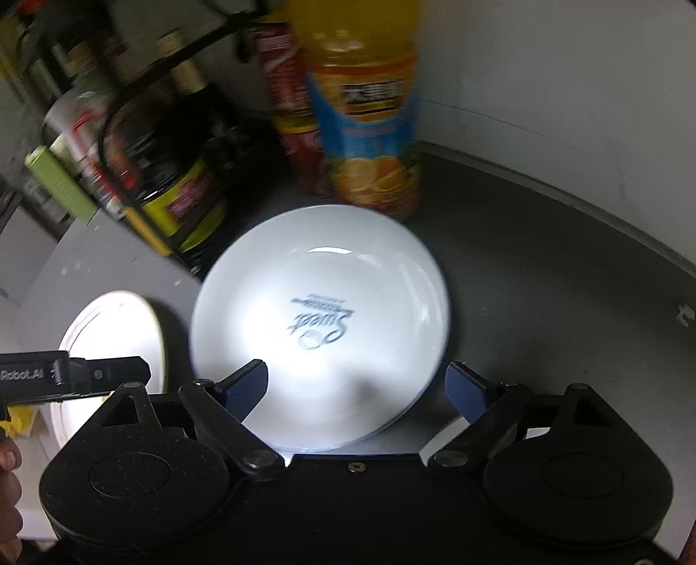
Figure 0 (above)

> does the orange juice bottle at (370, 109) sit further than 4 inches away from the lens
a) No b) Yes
b
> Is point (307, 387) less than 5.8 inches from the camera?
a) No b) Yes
a
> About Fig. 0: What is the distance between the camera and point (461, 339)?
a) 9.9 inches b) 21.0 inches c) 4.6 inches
a
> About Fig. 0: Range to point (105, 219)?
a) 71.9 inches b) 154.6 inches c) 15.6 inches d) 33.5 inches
c
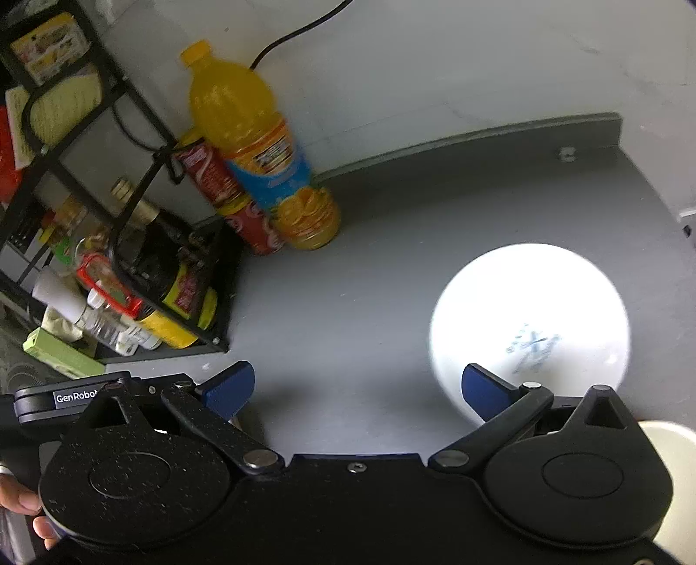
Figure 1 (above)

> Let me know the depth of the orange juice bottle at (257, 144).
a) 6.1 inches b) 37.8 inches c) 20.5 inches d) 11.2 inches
d
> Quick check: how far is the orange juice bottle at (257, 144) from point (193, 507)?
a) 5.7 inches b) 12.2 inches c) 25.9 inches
b
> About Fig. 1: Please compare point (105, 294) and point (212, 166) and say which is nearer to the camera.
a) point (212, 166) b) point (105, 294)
b
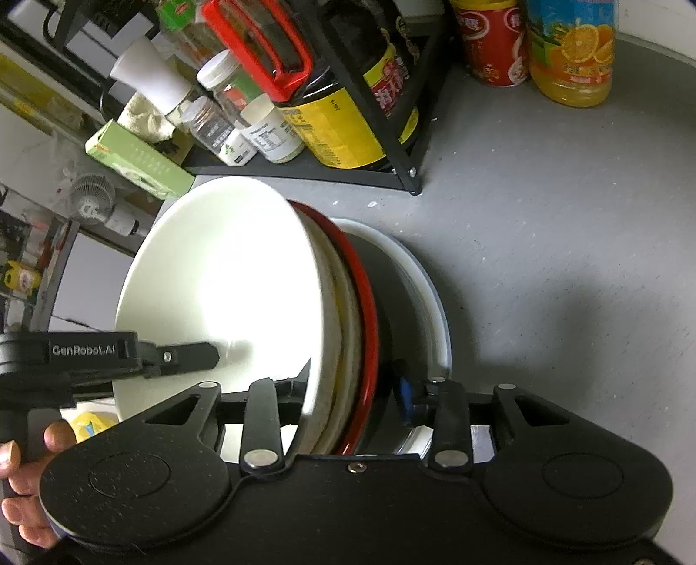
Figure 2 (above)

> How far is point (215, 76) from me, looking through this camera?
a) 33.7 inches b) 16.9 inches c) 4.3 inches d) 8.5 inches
d
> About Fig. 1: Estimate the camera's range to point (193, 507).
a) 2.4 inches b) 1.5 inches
b
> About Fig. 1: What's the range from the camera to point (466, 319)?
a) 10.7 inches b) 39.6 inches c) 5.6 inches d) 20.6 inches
a
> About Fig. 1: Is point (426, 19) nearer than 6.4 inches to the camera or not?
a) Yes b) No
b
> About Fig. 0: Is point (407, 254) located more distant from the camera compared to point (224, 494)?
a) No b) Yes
b
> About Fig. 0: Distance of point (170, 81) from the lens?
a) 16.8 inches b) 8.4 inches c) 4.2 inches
b
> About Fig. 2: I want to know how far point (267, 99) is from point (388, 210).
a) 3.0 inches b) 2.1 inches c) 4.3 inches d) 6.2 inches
d
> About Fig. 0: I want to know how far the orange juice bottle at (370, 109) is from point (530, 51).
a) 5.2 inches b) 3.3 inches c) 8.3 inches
a
